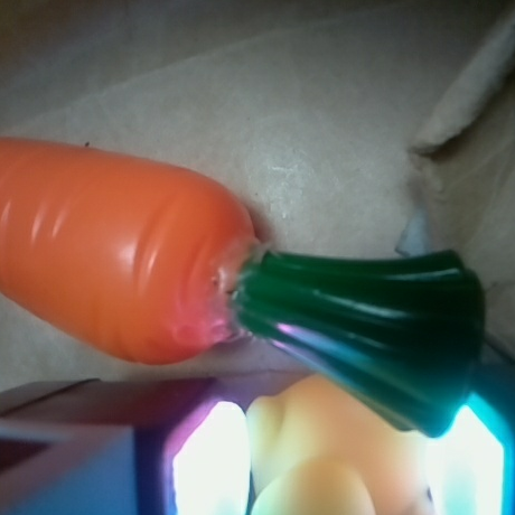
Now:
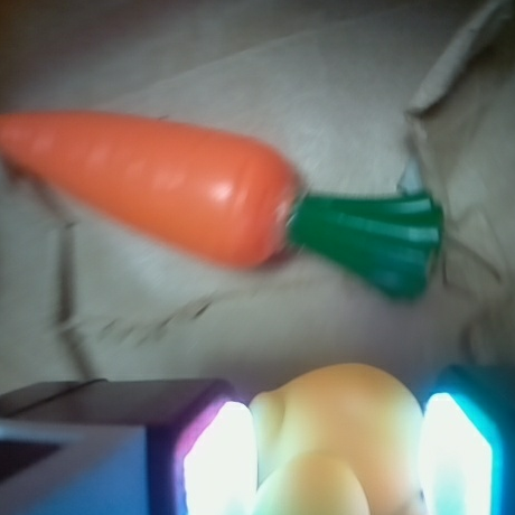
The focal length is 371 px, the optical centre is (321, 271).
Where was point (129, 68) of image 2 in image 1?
[49, 81]
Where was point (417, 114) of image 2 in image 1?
[428, 153]
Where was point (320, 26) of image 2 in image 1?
[295, 25]
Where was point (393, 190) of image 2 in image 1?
[390, 256]
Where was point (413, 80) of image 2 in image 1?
[421, 101]
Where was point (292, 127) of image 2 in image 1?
[253, 161]
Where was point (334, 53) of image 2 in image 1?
[312, 62]
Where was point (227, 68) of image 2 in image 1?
[170, 81]
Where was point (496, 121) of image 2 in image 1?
out of view
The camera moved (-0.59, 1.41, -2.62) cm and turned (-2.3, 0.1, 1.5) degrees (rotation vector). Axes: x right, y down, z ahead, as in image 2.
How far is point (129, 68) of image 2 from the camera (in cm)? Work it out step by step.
Match in image 1: (49, 81)
Lens distortion: too large to triangulate
Estimated depth: about 9.7 cm
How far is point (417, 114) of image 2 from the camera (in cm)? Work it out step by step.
Match in image 1: (428, 153)
Lens distortion: small
With the camera's turn undone = (428, 153) rotated by (2.3, -0.1, -1.5) degrees = (425, 134)
Parallax in y = 134 - 114 = 20 px
Pixels from centre = 134 - 271 = -137 px
Depth = (focal length * move down - pixels from centre * move ahead) / parallax = (371 * 1.41 - (-137) * (-2.62)) / 20 = (523.11 - 358.94) / 20 = 164.17 / 20 = 8.2 cm
